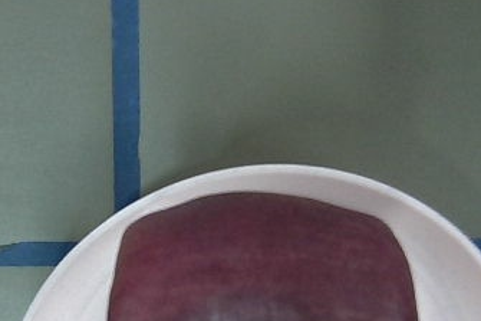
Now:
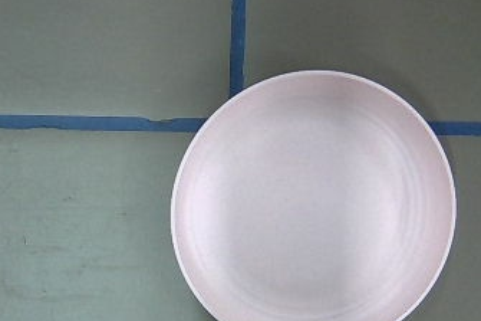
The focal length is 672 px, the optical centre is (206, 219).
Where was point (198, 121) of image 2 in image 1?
[60, 247]
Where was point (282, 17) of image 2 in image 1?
[209, 54]
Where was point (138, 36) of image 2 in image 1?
out of view
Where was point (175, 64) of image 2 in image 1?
[10, 143]
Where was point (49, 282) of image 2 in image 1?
out of view
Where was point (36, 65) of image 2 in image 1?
out of view
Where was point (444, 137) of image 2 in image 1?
out of view
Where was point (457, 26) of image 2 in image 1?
out of view
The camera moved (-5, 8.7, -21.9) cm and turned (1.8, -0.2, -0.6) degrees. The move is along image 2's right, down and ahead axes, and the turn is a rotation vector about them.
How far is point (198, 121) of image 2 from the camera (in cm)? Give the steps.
In image 1: (60, 247)
Lens distortion: small
Without the rotation = (60, 247) rotated by (-1.8, 0.2, 0.6) degrees = (62, 267)
Shift in y = 267 − 121 = 146 px
Pixels from centre = 267 − 219 = 48 px
Depth = (focal length × move down − pixels from centre × move ahead) / shift = (672 × 8.7 − 48 × (-21.9)) / 146 = (5846.4 − (-1051.2)) / 146 = 6897.6 / 146 = 47.2 cm
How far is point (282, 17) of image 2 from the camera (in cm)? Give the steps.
In image 1: (209, 54)
Lens distortion: small
Without the rotation = (209, 54) rotated by (-1.8, 0.2, 0.6) degrees = (213, 76)
Shift in x = 213 − 282 = -69 px
Pixels from centre = 213 − 206 = 7 px
Depth = (focal length × move right − pixels from centre × move ahead) / shift = (672 × (-5) − 7 × (-21.9)) / (-69) = (-3360 − (-153.3)) / (-69) = -3206.7 / (-69) = 46.5 cm
